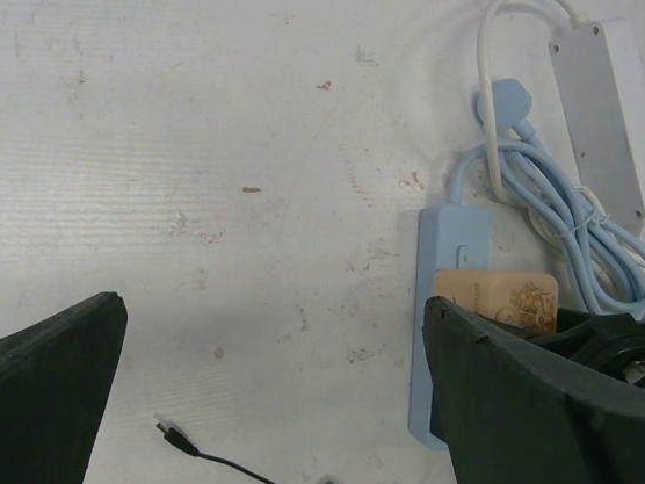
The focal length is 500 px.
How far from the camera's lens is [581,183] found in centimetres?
44.6

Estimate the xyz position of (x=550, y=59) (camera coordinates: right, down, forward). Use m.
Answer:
(0.190, -0.152, 0.432)

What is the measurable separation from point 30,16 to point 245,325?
23.2 centimetres

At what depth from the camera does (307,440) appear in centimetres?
34.9

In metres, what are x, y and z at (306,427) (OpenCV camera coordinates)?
(-0.011, 0.130, 0.349)

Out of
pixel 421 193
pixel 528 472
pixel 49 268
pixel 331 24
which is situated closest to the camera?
pixel 528 472

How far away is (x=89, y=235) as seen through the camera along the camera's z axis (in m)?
0.299

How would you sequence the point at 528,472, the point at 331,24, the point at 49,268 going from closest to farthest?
1. the point at 528,472
2. the point at 49,268
3. the point at 331,24

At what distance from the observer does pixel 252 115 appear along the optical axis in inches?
13.31

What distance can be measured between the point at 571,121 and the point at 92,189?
379mm

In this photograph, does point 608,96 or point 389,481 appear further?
point 608,96

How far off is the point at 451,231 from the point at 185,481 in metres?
0.249

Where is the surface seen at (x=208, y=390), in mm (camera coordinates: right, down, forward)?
(-75, 98, 325)

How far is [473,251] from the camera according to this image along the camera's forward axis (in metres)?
0.374

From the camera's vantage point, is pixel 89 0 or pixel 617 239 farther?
pixel 617 239

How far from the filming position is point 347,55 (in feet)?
1.194

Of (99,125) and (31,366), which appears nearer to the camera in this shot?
(31,366)

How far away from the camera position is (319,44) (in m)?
0.356

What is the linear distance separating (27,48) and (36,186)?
0.083m

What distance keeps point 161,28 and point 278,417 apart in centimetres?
26.9

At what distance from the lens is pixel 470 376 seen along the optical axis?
0.111 metres

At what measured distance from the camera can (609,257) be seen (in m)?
0.401

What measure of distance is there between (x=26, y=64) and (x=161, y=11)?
0.295 feet
